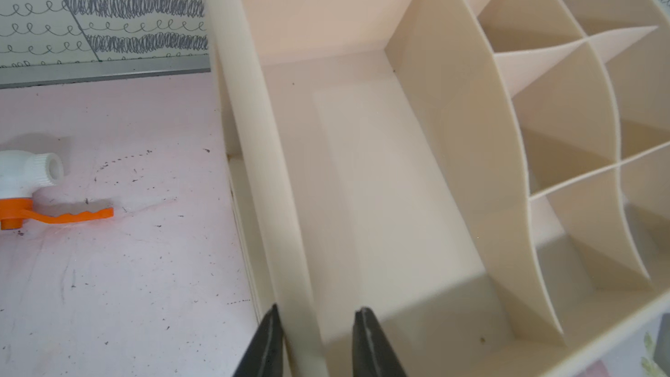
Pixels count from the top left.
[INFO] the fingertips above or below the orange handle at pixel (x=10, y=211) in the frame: Below
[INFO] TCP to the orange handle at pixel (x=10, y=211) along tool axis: 16 centimetres
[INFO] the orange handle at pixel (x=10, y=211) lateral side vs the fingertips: Left
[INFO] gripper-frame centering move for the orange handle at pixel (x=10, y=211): 28 centimetres to the left, 8 centimetres down
